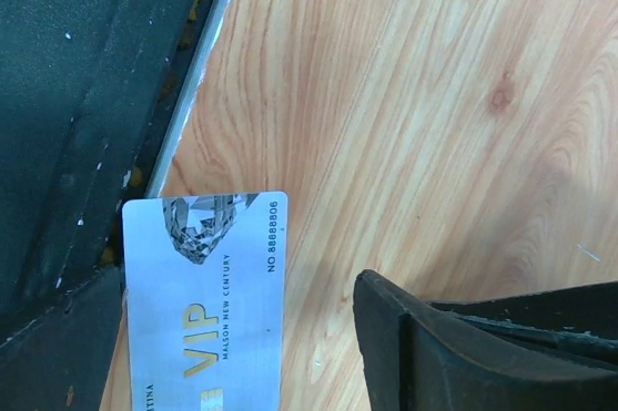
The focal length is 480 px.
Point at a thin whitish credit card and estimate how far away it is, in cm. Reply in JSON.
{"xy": [205, 242], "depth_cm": 15.2}
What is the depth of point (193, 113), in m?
0.141
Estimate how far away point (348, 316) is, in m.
0.183
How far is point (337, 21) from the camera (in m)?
0.151
